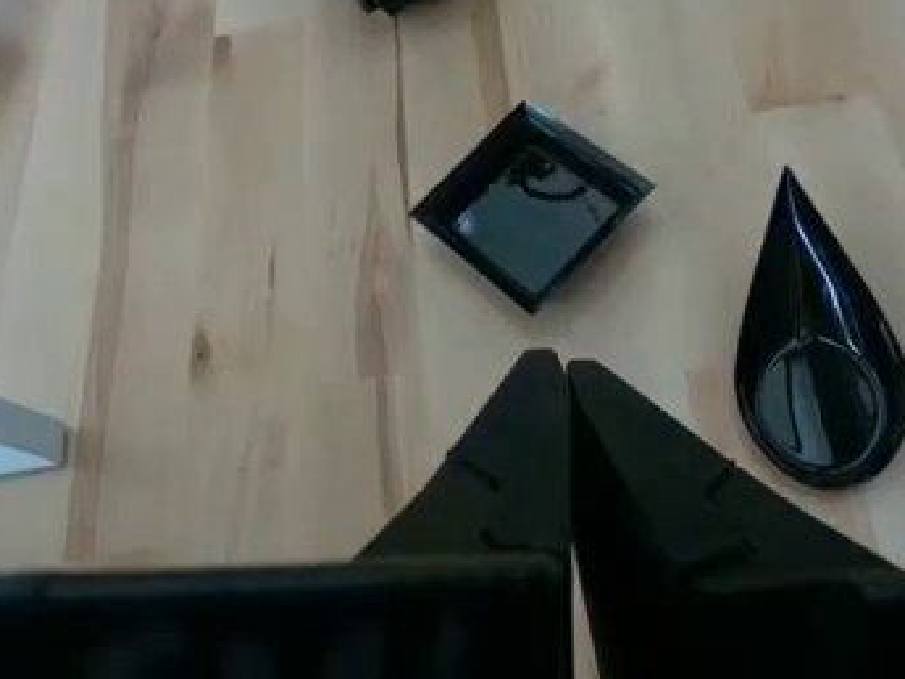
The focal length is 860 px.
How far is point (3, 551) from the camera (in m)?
0.296
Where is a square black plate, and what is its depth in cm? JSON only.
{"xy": [527, 206], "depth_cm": 30.6}
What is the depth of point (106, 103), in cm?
38.3
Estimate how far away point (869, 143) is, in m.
0.298
